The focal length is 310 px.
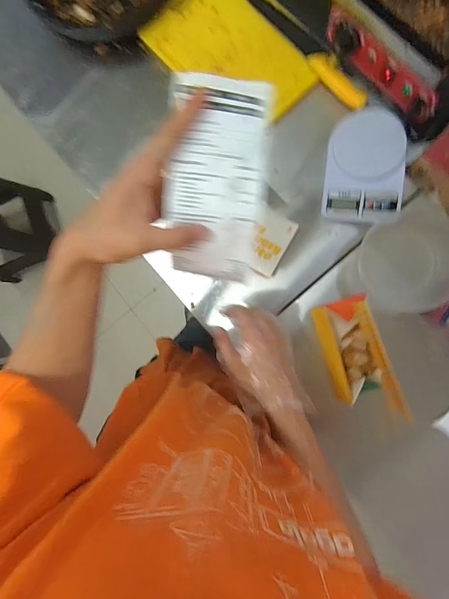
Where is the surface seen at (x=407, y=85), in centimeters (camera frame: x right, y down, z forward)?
(29.7, -34.9, 48.9)

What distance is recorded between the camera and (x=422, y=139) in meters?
0.540

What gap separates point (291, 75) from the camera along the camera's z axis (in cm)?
57.8

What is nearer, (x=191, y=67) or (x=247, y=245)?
(x=247, y=245)

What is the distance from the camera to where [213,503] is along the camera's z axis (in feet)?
0.716

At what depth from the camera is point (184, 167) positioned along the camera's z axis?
255 mm

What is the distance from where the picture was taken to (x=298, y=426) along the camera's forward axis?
0.385 m

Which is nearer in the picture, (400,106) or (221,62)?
(400,106)

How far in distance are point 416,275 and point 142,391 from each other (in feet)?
1.690

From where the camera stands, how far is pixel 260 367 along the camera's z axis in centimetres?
39.9

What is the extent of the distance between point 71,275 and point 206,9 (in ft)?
2.171

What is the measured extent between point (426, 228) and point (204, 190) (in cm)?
48.0

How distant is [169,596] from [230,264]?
228 millimetres

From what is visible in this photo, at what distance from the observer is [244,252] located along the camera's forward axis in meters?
0.285

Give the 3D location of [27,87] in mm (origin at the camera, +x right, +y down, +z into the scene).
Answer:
(-451, -486, 705)

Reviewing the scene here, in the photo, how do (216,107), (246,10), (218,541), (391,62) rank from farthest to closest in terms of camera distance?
(246,10) > (391,62) > (216,107) > (218,541)

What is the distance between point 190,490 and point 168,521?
31mm

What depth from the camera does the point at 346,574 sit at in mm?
225

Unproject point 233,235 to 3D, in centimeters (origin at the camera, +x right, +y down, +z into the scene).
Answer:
(0.8, -5.7, 27.4)

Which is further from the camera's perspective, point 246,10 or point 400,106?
point 246,10

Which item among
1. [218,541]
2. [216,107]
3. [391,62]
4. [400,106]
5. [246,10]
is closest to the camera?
[218,541]

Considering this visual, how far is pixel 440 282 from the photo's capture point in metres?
0.546

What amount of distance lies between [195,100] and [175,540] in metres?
0.307
